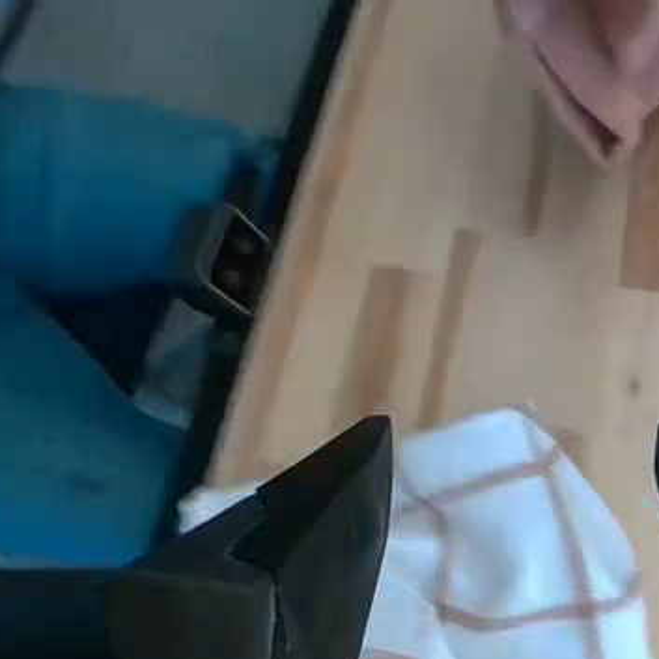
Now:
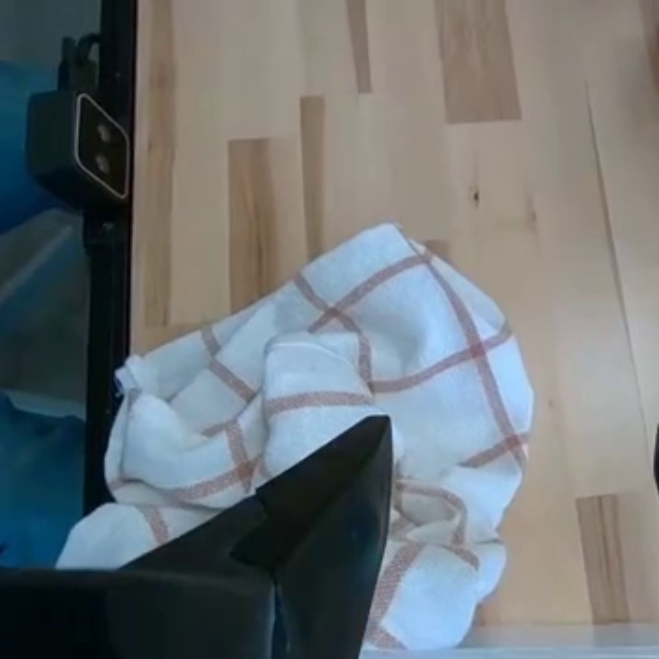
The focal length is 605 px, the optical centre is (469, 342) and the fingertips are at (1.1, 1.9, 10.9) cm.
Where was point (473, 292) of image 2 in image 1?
[600, 518]
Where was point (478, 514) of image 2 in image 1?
out of view
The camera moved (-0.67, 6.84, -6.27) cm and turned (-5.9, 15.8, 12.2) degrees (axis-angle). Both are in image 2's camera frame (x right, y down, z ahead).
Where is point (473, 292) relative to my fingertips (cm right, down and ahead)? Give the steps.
In image 1: (600, 518)
Lens distortion: small
With the camera's turn undone = (600, 518) rotated by (5.9, -15.8, -12.2) degrees = (457, 436)
Shift in y = 436 - 292 = 144 px
Pixels from centre = 436 - 342 = 94 px
Depth = (focal length * move down - pixels from centre * move ahead) / shift = (605 * 6.84 - 94 * (-6.27)) / 144 = (4138.2 - (-589.38)) / 144 = 4727.58 / 144 = 32.8 cm
Right of the camera = (x - centre x) * depth / focal length = (473 - 469) * 32.8 / 605 = 0.2 cm
Down from the camera = (y - centre y) * depth / focal length = (292 - 342) * 32.8 / 605 = -2.7 cm
Offset = (right, down, depth) - fingertips = (0.2, -2.7, 32.8) - (1.1, 1.9, 10.9) = (-0.9, -4.6, 21.9) cm
Would closing now pinch that exact spot? no
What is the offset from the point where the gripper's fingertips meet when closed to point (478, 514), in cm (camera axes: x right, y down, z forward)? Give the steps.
In image 1: out of view, so can't triangulate
Depth by eye: about 28.7 cm
Right of the camera = (x - centre x) * depth / focal length = (478 - 469) * 28.7 / 605 = 0.4 cm
Down from the camera = (y - centre y) * depth / focal length = (514 - 342) * 28.7 / 605 = 8.2 cm
Offset = (right, down, depth) - fingertips = (0.4, 8.2, 28.7) - (1.1, 1.9, 10.9) = (-0.7, 6.3, 17.8) cm
Would closing now pinch that exact spot? no
